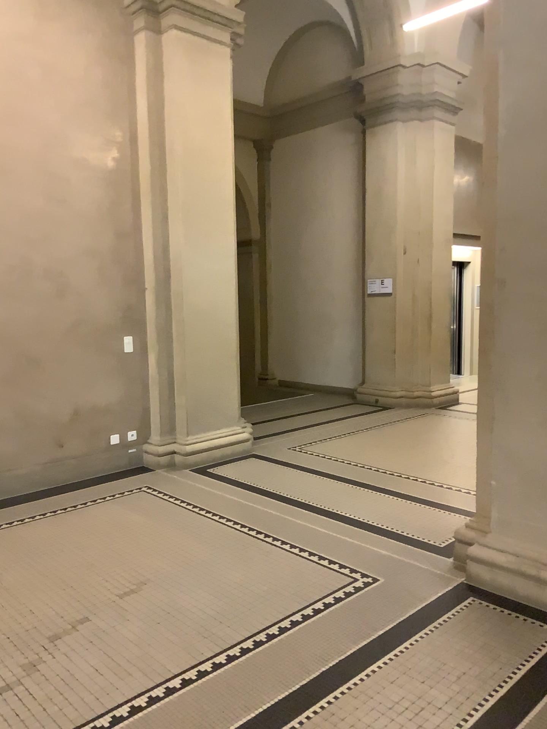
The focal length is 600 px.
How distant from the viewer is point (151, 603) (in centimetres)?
308

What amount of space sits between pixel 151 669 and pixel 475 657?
138 centimetres

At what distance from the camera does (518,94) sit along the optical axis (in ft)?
9.86

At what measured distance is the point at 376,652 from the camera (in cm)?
265

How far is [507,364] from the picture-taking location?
3148mm

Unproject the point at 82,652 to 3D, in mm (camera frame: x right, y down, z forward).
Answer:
(-838, 1307, 2672)

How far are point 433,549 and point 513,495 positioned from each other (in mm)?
750

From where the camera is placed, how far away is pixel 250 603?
10.1 feet

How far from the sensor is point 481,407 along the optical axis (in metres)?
3.28

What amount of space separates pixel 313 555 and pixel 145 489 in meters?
1.78

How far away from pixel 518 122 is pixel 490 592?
2.41 meters

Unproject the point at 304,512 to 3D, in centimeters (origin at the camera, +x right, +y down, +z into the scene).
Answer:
(23, 113, 436)

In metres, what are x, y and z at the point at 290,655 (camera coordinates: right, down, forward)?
(0.08, 1.31, 2.65)

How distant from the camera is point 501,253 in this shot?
3.12 metres

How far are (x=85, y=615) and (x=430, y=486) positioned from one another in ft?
9.42

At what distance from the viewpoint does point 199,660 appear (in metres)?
2.61

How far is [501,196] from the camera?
10.1 ft
